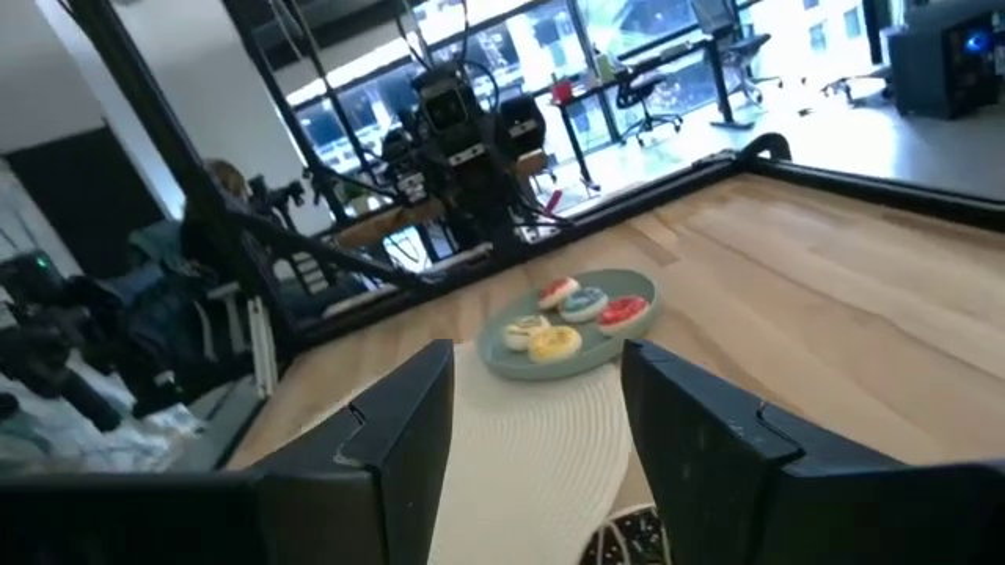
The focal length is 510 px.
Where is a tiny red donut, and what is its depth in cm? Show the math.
Location: (625, 306)
Endpoints: (597, 321), (643, 298)
Apparent size = √((643 - 597)² + (321 - 298)²) = 51 px
Real size ≈ 4.6 cm
Distance from the camera = focal length · real size / apparent size = 510 · 4.6 / 51 = 46.0 cm
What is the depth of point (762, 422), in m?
0.07
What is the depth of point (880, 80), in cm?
337.7
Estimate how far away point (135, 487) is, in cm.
3.3
